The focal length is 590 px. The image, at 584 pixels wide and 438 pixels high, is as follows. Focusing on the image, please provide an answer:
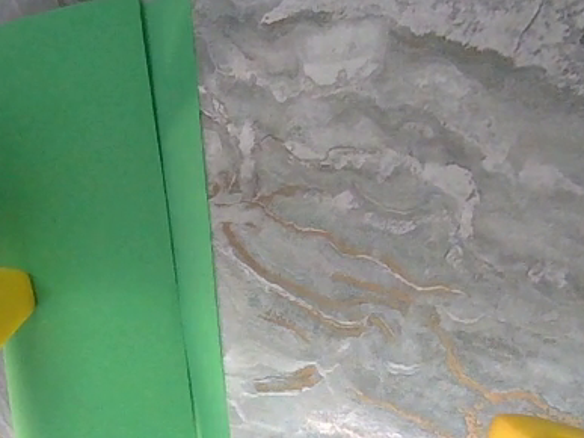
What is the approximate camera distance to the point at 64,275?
20.9cm

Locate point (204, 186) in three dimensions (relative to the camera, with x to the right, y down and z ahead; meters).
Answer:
(-0.028, -0.010, 0.183)

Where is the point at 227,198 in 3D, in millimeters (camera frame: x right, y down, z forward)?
(-20, -6, 178)

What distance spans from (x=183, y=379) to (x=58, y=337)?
0.178 feet

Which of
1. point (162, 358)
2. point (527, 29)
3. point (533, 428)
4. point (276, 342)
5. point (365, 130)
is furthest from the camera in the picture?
point (162, 358)

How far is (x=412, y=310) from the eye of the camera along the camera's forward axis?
0.149 meters

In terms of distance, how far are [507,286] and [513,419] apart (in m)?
0.051

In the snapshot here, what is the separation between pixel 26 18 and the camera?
0.219 m

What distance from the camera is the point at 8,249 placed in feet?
0.718

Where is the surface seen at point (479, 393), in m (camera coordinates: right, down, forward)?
(0.044, 0.041, 0.142)

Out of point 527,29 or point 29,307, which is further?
point 29,307

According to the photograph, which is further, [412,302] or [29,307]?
[29,307]

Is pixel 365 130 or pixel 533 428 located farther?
pixel 365 130

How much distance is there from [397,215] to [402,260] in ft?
0.037

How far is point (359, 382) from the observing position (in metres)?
0.159

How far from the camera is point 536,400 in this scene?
0.135 meters

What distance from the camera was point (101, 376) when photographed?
0.672 feet

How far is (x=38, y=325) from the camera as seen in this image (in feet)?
0.704

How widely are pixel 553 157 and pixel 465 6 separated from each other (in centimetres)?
3.9

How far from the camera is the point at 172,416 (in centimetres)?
19.6

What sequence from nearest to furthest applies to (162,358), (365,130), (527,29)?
(527,29), (365,130), (162,358)

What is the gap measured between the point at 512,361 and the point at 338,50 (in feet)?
0.282

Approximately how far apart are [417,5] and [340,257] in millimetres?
65
